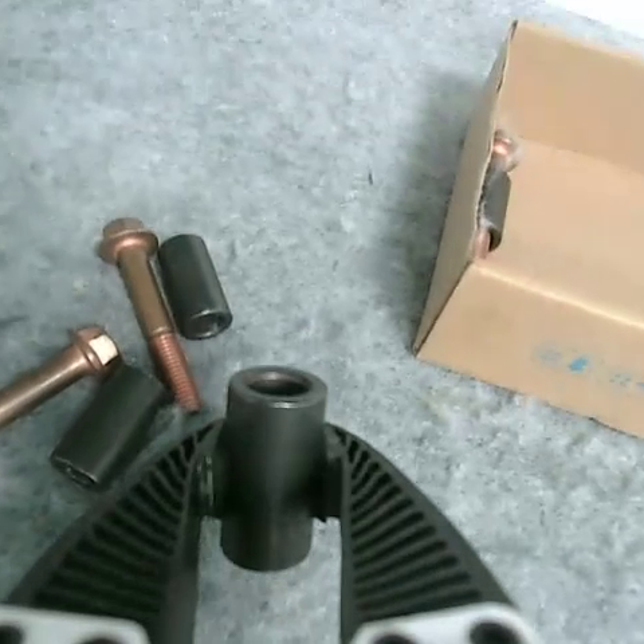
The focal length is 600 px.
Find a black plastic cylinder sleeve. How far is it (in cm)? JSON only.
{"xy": [196, 298], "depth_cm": 20.2}
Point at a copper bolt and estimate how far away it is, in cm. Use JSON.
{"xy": [91, 352], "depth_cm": 18.9}
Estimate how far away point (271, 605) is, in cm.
16.7
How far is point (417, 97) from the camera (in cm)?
31.0
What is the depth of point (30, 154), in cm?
24.5
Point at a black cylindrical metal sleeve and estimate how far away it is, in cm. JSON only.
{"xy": [109, 432], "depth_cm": 17.5}
